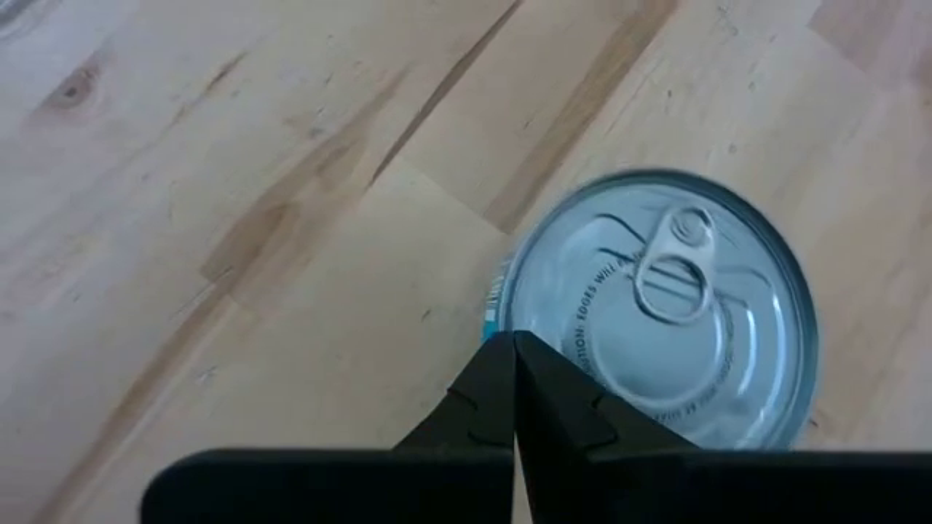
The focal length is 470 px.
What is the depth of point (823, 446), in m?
0.155
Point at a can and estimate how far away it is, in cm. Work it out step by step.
Pixel: (651, 281)
Endpoints: (536, 227), (818, 370)
Span in pixels = √((818 - 536)² + (370 - 227)²) = 316 px
Actual span ≈ 9.1 cm
Distance from the camera = focal length × actual span / span in pixels = 470 × 9.1 / 316 = 13.5 cm
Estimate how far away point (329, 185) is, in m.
0.142
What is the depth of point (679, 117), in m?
0.162
